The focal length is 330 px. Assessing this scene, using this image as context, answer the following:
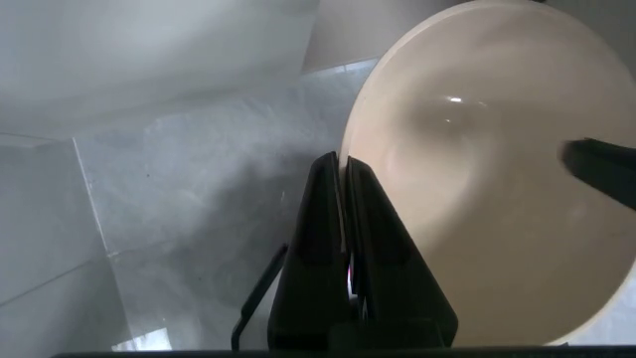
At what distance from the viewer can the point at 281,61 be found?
443mm

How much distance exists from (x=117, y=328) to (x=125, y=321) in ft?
0.101

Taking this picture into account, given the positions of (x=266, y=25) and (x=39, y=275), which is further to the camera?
(x=39, y=275)

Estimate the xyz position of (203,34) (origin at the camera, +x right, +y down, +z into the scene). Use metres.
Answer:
(-0.111, -0.142, 0.310)

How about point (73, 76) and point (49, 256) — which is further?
point (49, 256)

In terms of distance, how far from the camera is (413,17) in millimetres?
580

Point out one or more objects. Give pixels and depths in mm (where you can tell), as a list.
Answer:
- bowl (498, 179)
- grey floor (149, 199): 649 mm

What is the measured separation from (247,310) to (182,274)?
254 mm

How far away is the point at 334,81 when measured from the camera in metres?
0.711

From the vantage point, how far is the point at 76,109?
1.364 ft

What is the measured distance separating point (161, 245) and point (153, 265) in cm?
4.4

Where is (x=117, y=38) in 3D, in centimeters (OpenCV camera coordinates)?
(-17.3, -12.4, 27.6)

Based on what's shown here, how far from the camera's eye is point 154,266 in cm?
65.8

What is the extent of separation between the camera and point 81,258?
568 millimetres

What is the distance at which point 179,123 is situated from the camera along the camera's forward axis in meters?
0.652

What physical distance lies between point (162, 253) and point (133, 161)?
0.633 feet

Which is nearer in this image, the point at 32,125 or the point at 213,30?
the point at 213,30

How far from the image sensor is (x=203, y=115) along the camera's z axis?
0.660 metres
